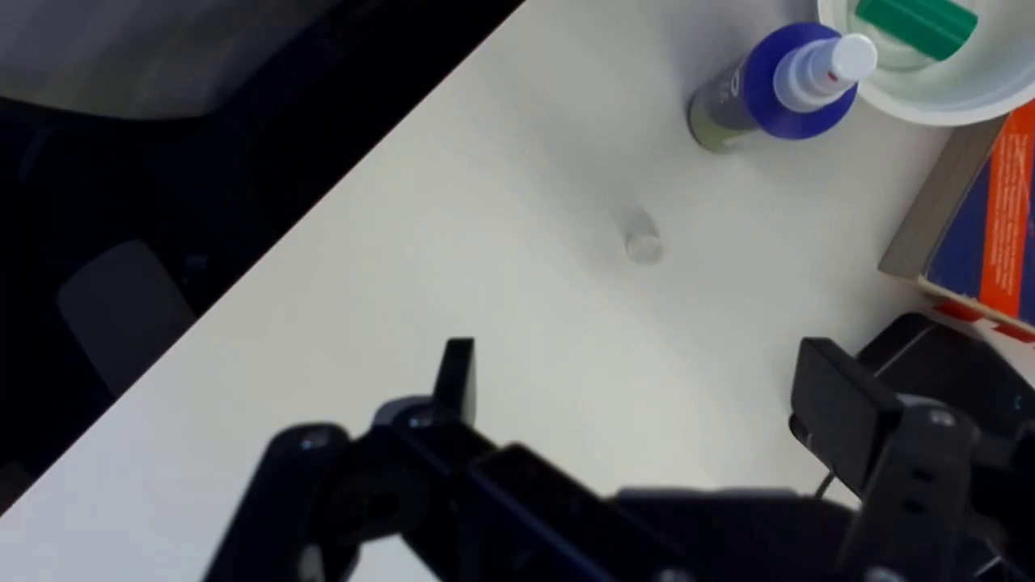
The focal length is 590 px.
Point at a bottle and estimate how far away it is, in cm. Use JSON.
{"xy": [781, 94], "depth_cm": 26.3}
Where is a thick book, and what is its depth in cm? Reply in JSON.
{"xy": [961, 251], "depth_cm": 37.1}
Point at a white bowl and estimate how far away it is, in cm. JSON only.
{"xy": [965, 90], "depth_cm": 36.9}
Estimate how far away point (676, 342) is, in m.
0.438
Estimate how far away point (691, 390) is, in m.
0.444
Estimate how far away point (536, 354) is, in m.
0.446
